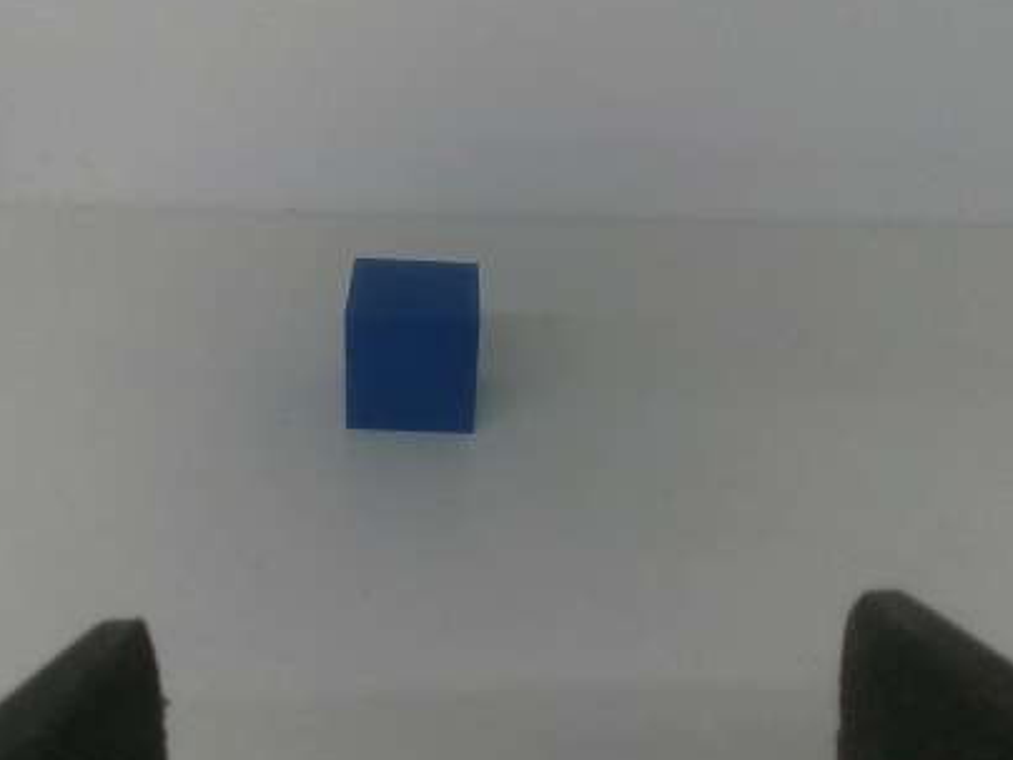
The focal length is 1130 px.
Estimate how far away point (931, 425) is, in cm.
46.4
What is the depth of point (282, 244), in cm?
59.2
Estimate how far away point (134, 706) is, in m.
0.110
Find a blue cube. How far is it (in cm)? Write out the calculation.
Location: (412, 319)
Opposite edges: (408, 430), (415, 262)
Apparent size = √((415 − 408)² + (430 − 262)²) = 168 px
Physical size ≈ 6.6 cm
Depth = focal length × physical size ÷ apparent size = 1130 × 6.6 ÷ 168 = 44.4 cm
